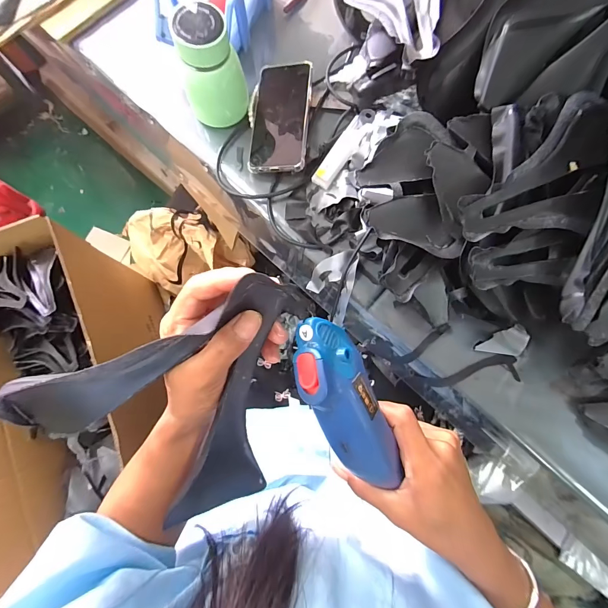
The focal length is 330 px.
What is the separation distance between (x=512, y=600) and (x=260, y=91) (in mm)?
605

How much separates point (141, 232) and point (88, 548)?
105.4 centimetres

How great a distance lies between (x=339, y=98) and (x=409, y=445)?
46.3 centimetres

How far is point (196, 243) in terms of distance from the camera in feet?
3.100

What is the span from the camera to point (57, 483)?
88.1cm

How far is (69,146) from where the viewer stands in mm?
1454

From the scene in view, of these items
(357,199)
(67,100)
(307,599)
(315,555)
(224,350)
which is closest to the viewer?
(224,350)

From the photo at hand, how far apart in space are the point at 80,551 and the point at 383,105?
56.8 centimetres

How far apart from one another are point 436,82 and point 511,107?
0.341 feet

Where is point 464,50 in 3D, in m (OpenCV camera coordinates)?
(0.187, -0.297, 0.389)

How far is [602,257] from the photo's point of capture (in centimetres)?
33.8

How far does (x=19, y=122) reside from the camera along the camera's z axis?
1.479 m

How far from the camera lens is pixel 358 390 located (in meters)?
0.212

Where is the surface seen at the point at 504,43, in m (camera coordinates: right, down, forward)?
(0.218, -0.283, 0.361)

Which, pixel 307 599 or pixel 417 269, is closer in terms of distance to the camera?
pixel 307 599

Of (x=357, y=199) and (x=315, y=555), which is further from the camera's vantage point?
(x=357, y=199)

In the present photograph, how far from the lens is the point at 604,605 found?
1004 millimetres

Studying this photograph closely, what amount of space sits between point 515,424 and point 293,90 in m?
0.535

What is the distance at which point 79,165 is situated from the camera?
144.4cm

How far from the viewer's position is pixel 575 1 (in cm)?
34.1

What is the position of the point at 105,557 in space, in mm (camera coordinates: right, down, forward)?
(-144, 184, 242)

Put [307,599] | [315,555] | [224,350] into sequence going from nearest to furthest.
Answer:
[224,350] < [307,599] < [315,555]

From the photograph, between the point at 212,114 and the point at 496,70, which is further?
the point at 212,114
